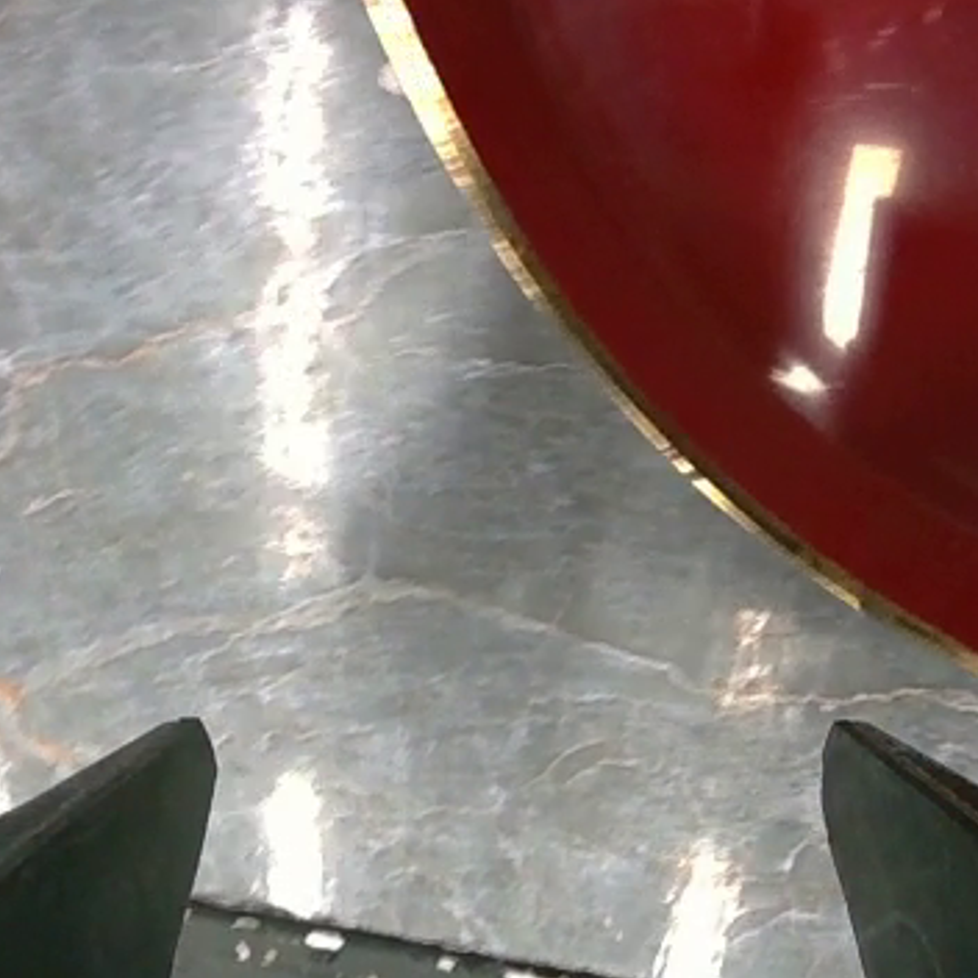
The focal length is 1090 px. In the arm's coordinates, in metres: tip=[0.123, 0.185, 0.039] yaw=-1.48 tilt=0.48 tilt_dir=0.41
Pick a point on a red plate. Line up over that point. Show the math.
Red plate: pixel (882, 201)
Spot straight below the gripper: (546, 645)
Error right in the image ~ 0.044 m
Error up in the image ~ 0.069 m
Image right, in the arm's axes = (cos(yaw), sin(yaw)) = (cos(-1.48), sin(-1.48)) = (0.091, -0.996)
Image up, in the arm's axes = (-sin(yaw), cos(yaw)) = (0.996, 0.091)
Move = error right * image right + error up * image up = 0.044 * (0.091, -0.996) + 0.069 * (0.996, 0.091) = (0.073, -0.038) m
Target = tip + move = (0.123, 0.185) + (0.073, -0.038) = (0.196, 0.147) m
Length of the move = sqrt(0.073**2 + (-0.038)**2) = 0.082 m
Already lined up (within 0.02 m)? 0.082 >= 0.02, so no
